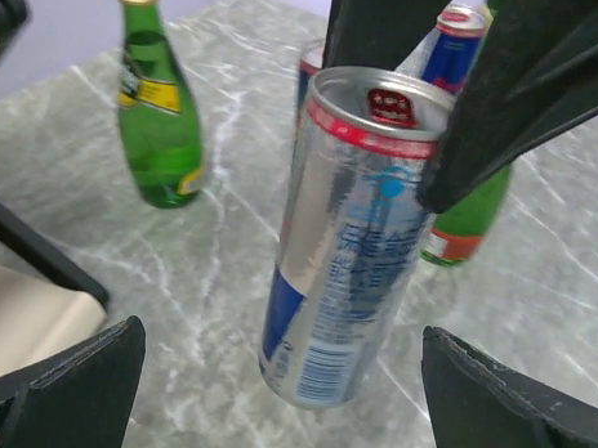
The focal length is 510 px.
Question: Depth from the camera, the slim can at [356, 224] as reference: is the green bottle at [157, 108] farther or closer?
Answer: farther

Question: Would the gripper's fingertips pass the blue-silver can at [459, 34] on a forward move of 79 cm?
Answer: yep

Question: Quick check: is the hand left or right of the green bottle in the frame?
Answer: right

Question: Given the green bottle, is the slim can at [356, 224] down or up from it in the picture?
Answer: down

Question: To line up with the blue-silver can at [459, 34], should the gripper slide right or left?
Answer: right

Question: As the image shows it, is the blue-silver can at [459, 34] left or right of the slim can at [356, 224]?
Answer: right

